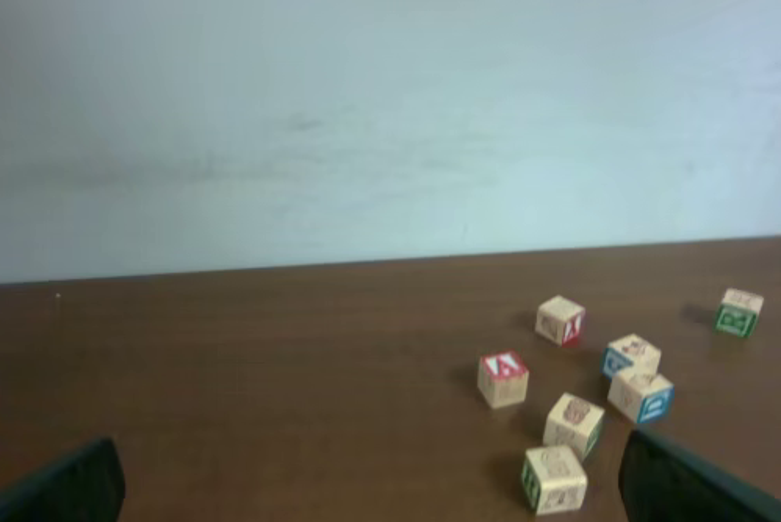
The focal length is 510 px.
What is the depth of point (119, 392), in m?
0.454
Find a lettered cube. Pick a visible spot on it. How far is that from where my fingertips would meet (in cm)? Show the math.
Where the fingertips would meet: at (370, 460), depth ≈ 9.5 cm
Lettered cube: at (741, 304), depth ≈ 47.2 cm
Ahead = object depth - fingertip depth = 47.2 - 9.5 = 37.7 cm
Right of the fingertips ≈ 34.4 cm
Down from the fingertips ≈ -1.1 cm
Distance = sqrt(ahead^2 + right^2 + down^2) = sqrt(37.7^2 + 34.4^2 + (-1.1)^2) = 51.0 cm
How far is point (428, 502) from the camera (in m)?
0.345
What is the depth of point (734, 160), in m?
0.601
